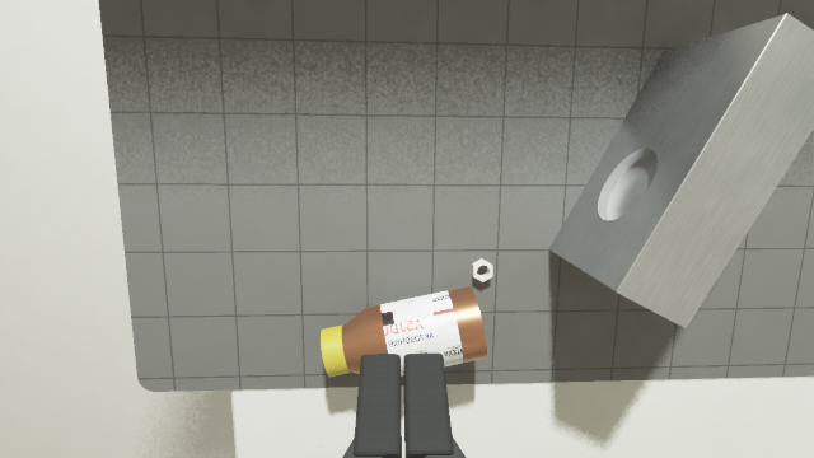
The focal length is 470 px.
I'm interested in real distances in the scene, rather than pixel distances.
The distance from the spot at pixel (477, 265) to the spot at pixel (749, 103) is 16.8 centimeters.
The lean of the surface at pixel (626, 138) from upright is 0 degrees.
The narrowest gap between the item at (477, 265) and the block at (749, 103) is 4.1 centimeters.
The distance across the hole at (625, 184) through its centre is 4.6 centimeters.
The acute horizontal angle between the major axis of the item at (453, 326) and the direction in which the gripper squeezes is 10 degrees.
